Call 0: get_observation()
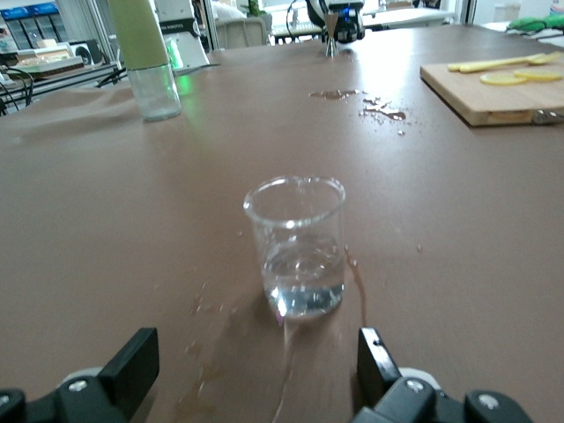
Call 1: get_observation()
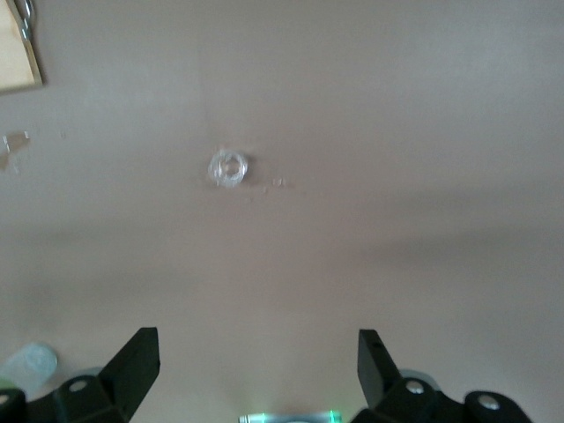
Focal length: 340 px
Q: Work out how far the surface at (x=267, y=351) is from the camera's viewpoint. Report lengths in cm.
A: About 62.2 cm
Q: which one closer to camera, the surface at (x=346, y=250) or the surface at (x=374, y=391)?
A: The surface at (x=374, y=391)
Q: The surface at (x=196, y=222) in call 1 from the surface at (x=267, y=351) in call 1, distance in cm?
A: About 26.9 cm
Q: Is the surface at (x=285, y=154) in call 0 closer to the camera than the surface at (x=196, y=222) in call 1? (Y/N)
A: Y
